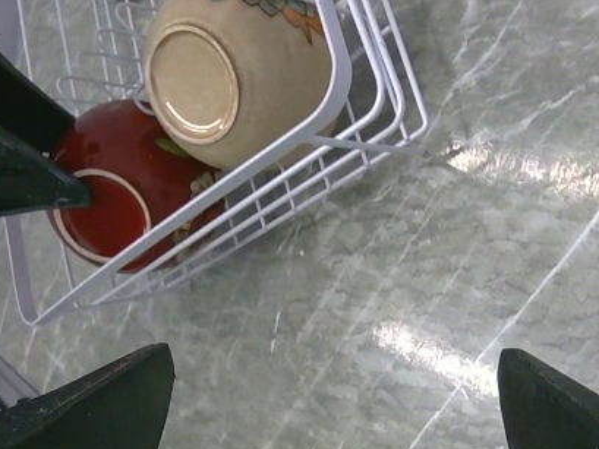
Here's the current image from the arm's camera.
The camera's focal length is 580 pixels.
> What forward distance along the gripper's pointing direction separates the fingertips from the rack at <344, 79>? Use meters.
0.121 meters
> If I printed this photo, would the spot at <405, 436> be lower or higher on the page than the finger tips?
lower
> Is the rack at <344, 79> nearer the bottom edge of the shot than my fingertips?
no
